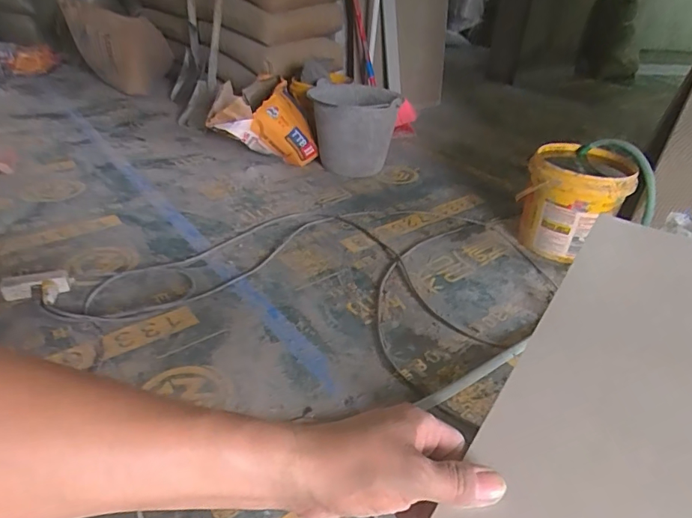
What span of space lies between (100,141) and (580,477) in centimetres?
185.4

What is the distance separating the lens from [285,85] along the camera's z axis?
5.509 feet

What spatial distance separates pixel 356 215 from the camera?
133.9 centimetres

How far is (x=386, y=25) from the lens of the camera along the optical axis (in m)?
2.184

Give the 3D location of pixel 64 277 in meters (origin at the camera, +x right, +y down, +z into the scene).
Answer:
(-0.586, 0.038, 0.951)

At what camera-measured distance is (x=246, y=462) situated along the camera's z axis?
0.820 ft

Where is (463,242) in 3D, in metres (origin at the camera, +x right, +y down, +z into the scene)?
(0.320, -0.044, 1.250)

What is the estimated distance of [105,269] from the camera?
3.466 feet

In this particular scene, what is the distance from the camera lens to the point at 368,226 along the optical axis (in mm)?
1309

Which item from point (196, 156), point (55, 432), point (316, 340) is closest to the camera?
point (55, 432)

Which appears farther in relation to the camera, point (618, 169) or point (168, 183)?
point (168, 183)

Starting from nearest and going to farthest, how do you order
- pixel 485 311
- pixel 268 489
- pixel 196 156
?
pixel 268 489
pixel 485 311
pixel 196 156

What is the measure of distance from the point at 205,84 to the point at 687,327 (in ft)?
6.307

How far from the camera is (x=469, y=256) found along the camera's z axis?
119.6 centimetres

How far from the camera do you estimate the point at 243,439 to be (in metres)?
0.253

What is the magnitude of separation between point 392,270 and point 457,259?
18.7 cm

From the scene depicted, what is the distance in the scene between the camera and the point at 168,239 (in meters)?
1.168

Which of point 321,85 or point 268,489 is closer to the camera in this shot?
point 268,489

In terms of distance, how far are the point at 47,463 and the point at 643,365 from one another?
41.5 centimetres

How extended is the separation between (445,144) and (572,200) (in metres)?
0.946

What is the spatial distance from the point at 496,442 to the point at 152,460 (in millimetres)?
219

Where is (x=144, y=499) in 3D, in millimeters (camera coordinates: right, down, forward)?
(-105, 125, 238)

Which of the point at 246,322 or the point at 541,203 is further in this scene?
the point at 541,203
